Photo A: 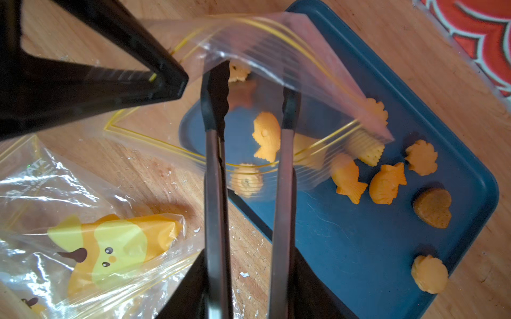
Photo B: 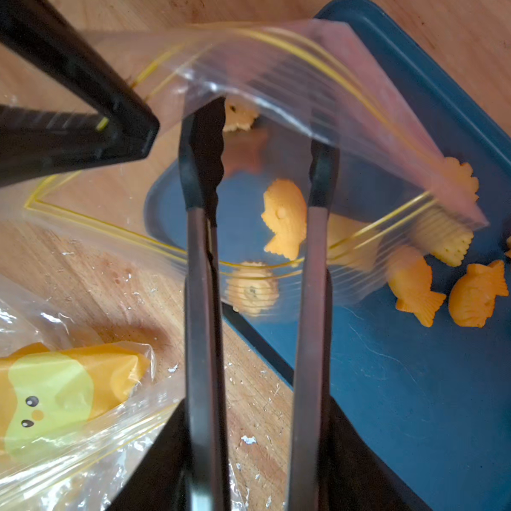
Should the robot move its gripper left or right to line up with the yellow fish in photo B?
right
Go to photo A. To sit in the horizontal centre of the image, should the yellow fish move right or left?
left
